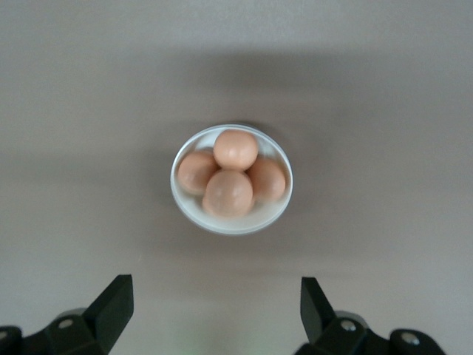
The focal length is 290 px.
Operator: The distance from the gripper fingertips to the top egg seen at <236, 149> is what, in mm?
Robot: Around 129 millimetres
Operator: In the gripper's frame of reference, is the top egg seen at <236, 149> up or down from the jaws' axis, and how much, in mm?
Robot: 74 millimetres up
